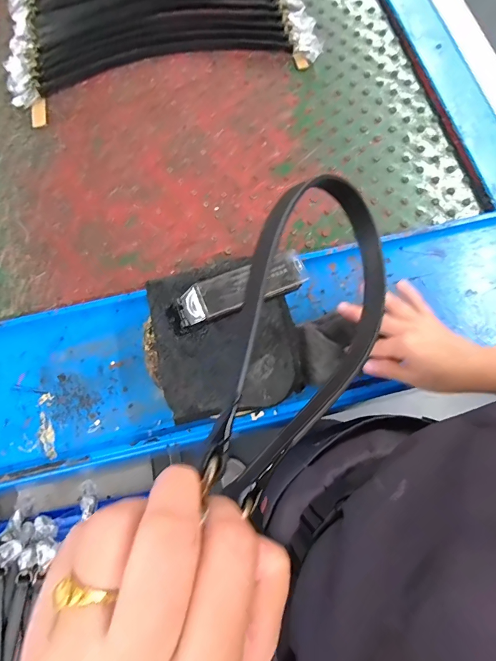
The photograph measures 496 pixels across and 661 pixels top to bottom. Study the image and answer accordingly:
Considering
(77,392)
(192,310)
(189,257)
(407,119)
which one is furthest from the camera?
(407,119)

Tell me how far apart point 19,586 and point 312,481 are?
0.491m

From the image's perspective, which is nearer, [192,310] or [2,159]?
[192,310]

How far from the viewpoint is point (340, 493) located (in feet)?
1.023

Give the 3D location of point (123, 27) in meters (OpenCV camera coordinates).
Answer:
(-0.234, -0.569, 0.694)

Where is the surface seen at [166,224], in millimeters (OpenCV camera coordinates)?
(-124, -161, 560)

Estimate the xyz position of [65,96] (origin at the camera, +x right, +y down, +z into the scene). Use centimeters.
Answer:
(-32.0, -40.9, 64.5)

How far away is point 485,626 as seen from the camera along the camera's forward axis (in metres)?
0.148

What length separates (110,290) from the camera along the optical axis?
20.79 inches

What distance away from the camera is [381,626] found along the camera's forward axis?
0.553 ft

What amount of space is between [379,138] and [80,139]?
0.497m

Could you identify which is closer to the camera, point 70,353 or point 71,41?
point 70,353

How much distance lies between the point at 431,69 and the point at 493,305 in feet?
1.466

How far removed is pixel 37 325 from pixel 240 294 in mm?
284

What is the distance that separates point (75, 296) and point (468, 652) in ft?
1.767

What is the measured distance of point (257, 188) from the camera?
0.580 meters

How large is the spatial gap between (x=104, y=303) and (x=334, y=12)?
70.0 centimetres

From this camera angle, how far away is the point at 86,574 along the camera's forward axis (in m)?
0.104

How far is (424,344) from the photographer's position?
37.3 cm

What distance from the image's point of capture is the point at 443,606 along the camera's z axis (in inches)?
6.32

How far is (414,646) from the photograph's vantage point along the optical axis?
6.11 inches

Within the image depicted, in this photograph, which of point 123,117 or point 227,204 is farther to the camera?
point 123,117

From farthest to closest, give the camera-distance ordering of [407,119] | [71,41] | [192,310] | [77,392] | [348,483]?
[71,41]
[407,119]
[77,392]
[192,310]
[348,483]
